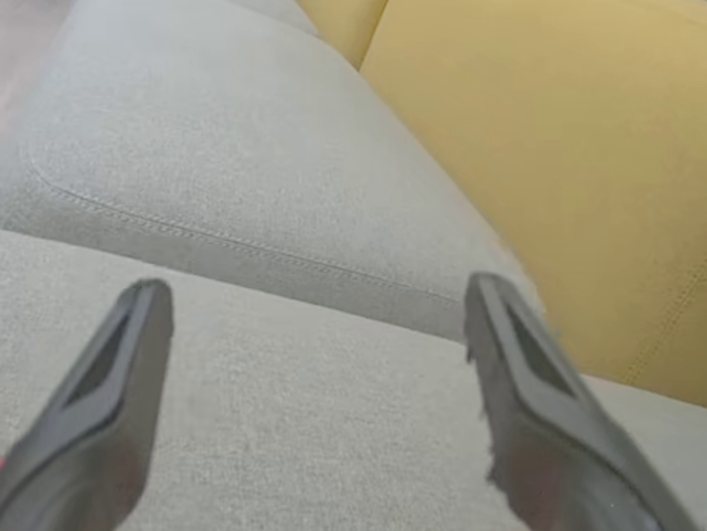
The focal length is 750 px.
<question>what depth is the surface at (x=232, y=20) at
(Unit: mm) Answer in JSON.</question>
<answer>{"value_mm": 1292}</answer>
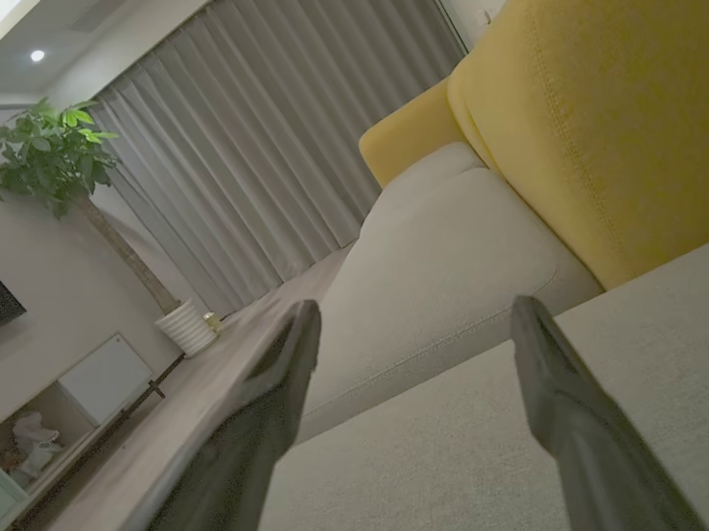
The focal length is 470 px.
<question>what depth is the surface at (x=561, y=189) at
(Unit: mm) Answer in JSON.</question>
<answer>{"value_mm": 562}</answer>
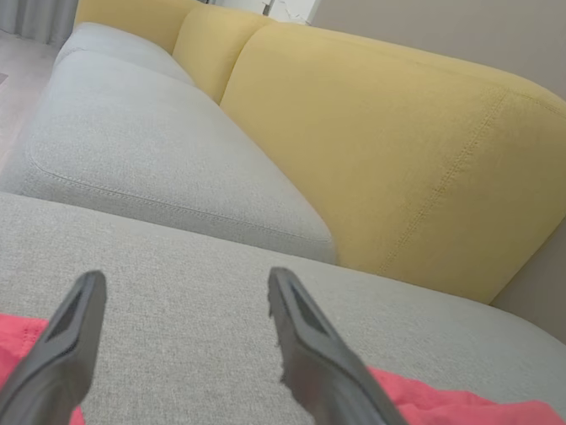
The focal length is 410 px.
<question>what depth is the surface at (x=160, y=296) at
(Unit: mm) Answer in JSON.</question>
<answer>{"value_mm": 297}</answer>
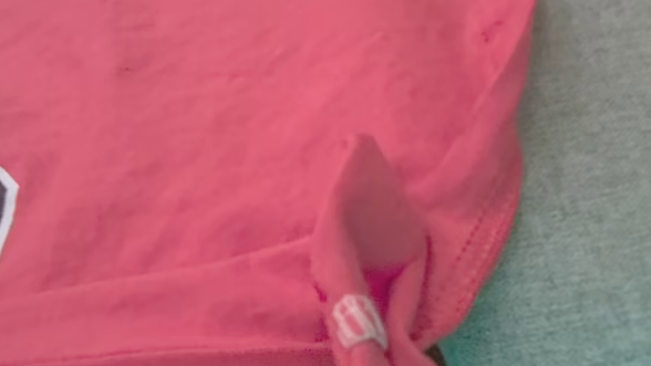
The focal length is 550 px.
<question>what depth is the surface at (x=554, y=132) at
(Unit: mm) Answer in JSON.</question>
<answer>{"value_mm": 118}</answer>
